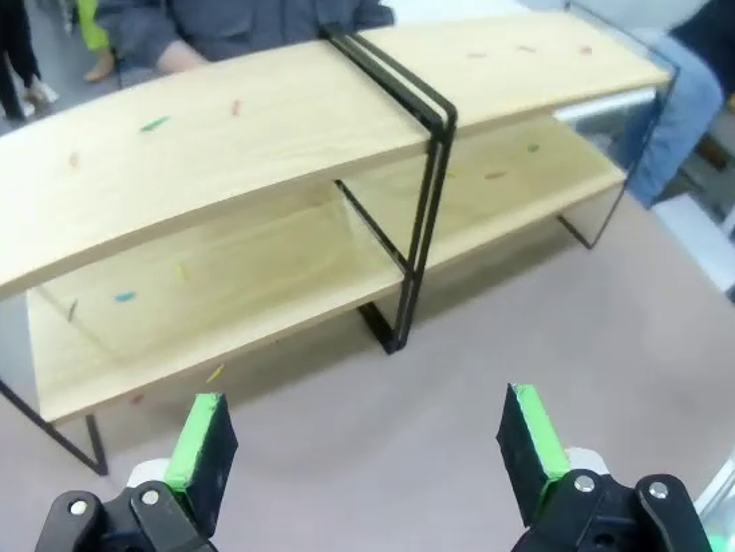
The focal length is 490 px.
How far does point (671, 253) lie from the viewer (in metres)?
0.792

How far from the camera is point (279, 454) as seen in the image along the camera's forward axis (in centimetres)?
53.9

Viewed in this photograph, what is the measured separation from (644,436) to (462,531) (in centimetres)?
29.6

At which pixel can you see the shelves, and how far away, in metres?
(264, 119), 0.368 metres

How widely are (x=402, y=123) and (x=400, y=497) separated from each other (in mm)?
403

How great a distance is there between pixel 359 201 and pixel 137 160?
29.7 centimetres

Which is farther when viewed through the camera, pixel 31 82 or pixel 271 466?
pixel 31 82

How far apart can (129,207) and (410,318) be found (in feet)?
1.165

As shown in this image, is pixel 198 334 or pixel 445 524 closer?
pixel 198 334

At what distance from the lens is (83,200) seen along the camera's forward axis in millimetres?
304

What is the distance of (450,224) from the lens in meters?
0.563

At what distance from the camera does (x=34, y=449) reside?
19.49 inches

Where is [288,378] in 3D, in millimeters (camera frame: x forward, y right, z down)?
(602, -100, 130)

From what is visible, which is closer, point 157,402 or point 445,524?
point 445,524

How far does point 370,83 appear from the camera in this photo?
16.26 inches

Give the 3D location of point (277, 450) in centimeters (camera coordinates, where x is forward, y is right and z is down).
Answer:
(54.3, -10.5, 20.7)

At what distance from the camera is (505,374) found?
2.059 feet

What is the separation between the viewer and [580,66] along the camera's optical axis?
0.484 metres
